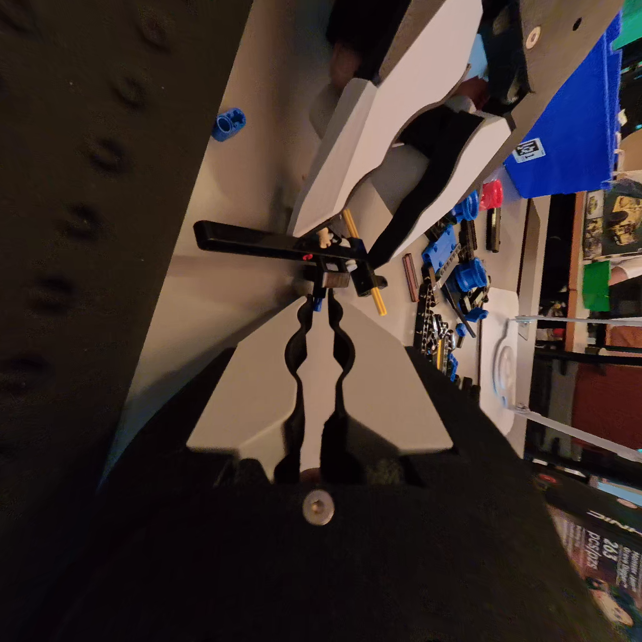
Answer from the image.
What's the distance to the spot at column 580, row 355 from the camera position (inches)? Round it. 45 in
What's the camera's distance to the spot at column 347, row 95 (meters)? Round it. 0.10 m
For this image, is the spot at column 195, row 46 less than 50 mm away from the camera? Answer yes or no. No
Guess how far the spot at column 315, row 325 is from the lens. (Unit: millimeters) 162 mm
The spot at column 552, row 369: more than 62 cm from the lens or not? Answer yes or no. Yes
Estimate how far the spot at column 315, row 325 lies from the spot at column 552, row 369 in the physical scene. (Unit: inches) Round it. 58 in
